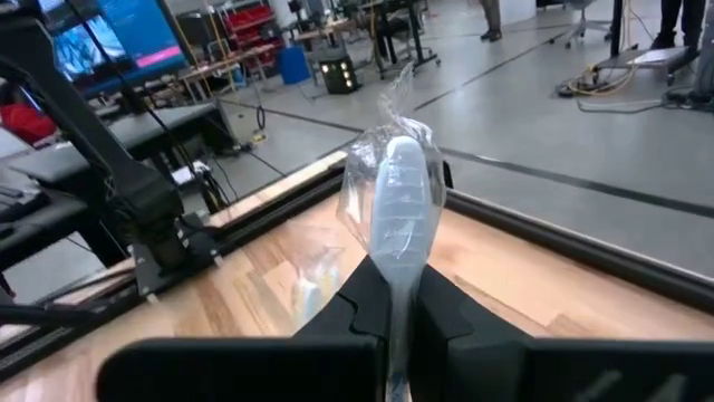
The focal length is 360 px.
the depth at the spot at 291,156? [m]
3.502m.

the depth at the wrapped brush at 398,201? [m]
0.086m.

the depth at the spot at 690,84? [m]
2.502m.

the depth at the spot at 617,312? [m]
0.329m.

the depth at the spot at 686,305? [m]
0.317m.

